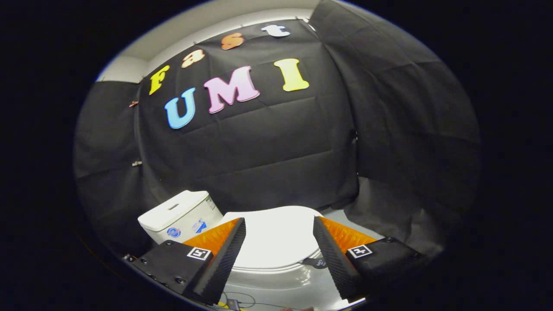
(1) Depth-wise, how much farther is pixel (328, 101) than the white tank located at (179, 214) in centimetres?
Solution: ~45.1 centimeters
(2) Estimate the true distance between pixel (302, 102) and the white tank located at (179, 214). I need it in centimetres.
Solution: ~97.3 centimeters
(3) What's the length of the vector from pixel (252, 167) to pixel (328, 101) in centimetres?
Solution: ~74.9 centimeters
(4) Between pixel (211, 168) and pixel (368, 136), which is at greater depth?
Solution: pixel (211, 168)
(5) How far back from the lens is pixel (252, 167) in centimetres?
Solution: ~96.0 centimeters
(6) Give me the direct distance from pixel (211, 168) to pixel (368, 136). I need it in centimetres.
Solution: ~113.1 centimeters
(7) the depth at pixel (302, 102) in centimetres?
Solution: ~84.3 centimeters
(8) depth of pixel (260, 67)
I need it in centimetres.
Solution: ~77.2 centimeters
